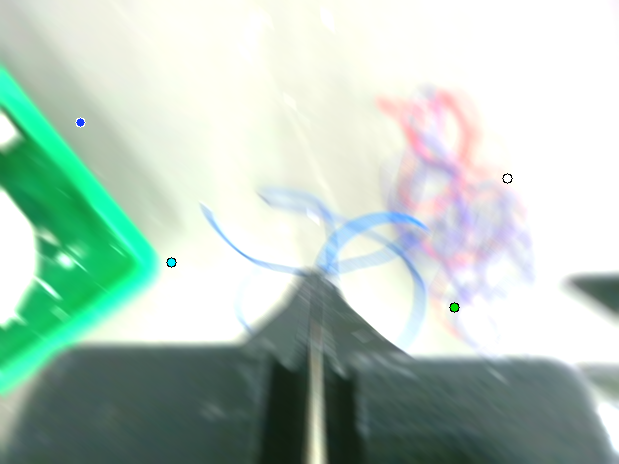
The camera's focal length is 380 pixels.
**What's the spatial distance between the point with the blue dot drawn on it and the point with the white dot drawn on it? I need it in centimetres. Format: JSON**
{"estimate_cm": 46.3}

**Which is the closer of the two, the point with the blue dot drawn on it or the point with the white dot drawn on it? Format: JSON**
{"estimate": "point with the blue dot drawn on it"}

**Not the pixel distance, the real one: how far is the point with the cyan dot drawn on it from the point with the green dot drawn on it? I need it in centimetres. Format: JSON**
{"estimate_cm": 32.4}

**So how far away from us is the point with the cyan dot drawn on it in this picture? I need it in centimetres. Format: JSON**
{"estimate_cm": 30.3}

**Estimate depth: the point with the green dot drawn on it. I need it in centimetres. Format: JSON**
{"estimate_cm": 44.9}

